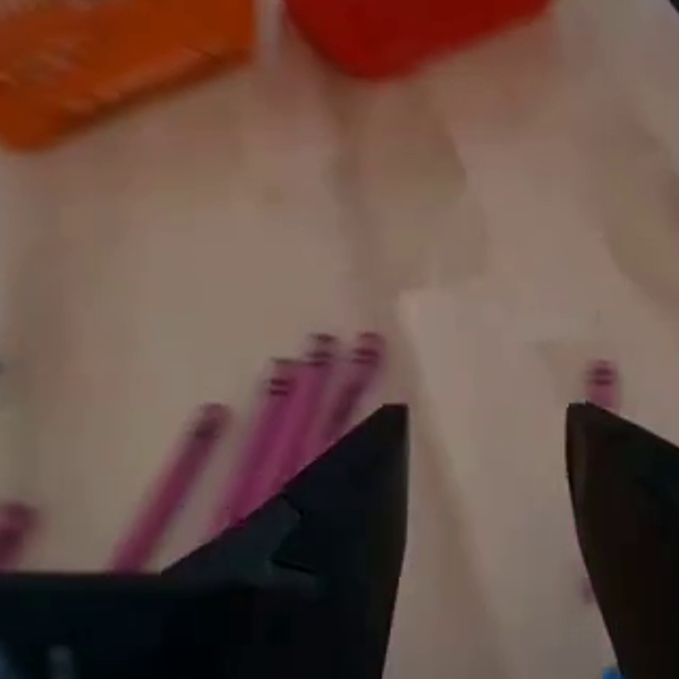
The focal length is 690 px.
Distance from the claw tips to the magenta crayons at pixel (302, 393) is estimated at 5.5 in.
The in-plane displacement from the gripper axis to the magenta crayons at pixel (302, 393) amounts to 2.2 in left and 1.9 in down.
